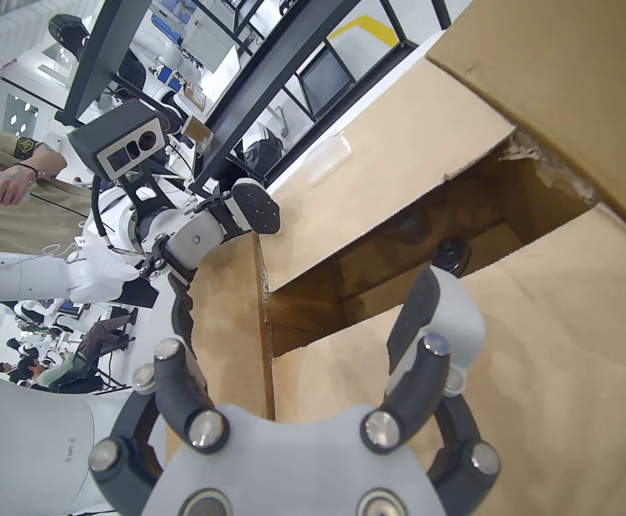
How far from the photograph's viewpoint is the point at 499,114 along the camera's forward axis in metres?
0.132

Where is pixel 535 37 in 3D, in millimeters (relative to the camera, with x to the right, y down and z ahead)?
(134, -131, 115)

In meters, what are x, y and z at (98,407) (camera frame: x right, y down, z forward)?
(-0.395, 0.278, 0.423)

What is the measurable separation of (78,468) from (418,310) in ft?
1.937

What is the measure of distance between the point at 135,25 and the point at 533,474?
0.969 m

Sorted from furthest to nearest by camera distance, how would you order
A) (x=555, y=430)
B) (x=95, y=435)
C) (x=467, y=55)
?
(x=95, y=435), (x=467, y=55), (x=555, y=430)

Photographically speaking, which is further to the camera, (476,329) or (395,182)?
(395,182)

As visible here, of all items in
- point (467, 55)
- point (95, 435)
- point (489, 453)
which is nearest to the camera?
point (489, 453)

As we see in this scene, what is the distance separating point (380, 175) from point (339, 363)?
0.144 meters

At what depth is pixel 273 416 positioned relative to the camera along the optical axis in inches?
7.07

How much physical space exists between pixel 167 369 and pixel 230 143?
703mm

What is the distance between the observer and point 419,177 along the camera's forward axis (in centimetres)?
16.2

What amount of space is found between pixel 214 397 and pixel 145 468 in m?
0.168

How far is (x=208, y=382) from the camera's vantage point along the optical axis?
8.71 inches

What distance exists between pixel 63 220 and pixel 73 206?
0.062m

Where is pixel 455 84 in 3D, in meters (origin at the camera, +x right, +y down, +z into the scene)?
(0.106, -0.126, 0.157)

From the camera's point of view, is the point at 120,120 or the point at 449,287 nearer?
the point at 449,287

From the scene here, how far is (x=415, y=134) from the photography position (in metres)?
0.171

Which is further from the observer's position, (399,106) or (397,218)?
(397,218)

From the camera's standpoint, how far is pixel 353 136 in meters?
0.214

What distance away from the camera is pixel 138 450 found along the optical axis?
2.53 inches

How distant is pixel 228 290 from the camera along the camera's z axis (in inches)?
10.27

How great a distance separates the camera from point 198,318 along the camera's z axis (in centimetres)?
26.8
